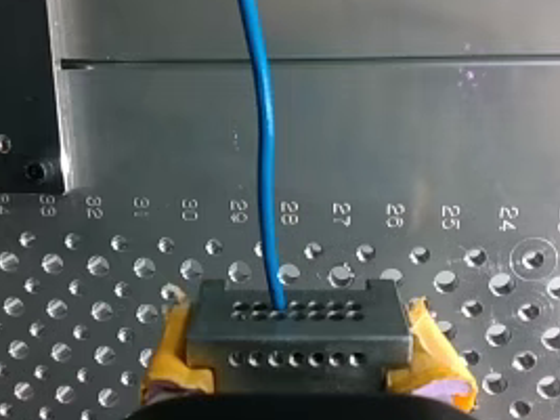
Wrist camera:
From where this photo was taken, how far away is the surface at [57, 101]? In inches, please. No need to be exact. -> Somewhere near 10 in.
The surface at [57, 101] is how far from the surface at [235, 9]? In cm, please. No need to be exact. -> About 8 cm apart.
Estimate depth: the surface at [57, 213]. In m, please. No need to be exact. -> 0.26 m, roughly.
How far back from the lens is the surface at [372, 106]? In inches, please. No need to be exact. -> 9 in.
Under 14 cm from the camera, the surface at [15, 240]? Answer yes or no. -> No.
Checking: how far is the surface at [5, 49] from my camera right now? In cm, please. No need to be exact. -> Depth: 24 cm.
